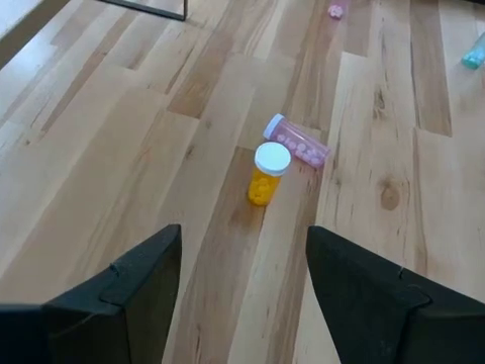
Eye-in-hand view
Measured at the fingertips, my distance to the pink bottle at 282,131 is 0.23 m.
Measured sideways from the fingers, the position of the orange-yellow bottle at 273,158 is 0.03 m right.
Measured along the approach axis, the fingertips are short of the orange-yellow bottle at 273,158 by 0.14 m.
